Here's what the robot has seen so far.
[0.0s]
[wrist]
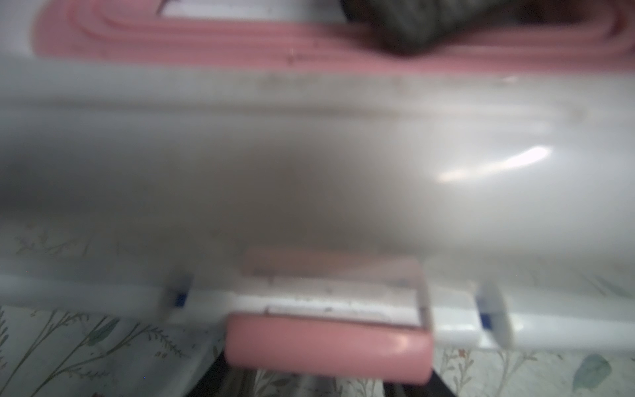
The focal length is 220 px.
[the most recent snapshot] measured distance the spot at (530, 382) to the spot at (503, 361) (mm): 14
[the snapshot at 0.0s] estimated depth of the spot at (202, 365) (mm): 120
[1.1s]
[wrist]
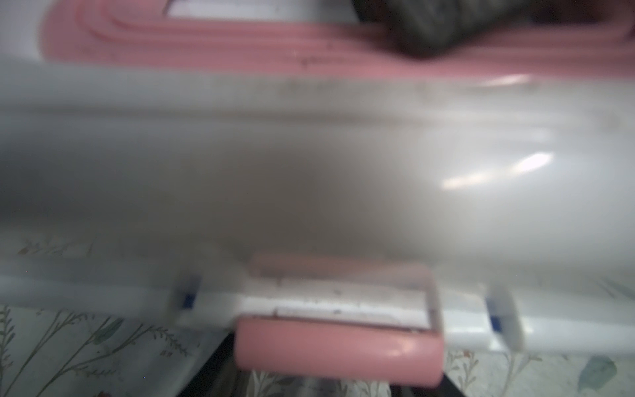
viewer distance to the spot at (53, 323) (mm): 130
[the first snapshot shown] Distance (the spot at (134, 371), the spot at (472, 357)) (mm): 180
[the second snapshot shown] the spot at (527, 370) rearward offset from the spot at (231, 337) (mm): 39
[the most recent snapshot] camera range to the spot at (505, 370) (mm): 116
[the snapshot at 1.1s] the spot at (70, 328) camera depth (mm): 129
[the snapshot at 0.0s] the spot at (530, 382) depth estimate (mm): 113
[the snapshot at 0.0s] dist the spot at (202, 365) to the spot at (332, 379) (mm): 69
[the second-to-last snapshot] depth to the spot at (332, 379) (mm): 116
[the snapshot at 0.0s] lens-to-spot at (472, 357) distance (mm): 118
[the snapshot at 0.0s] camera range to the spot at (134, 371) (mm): 119
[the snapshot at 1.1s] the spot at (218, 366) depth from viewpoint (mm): 66
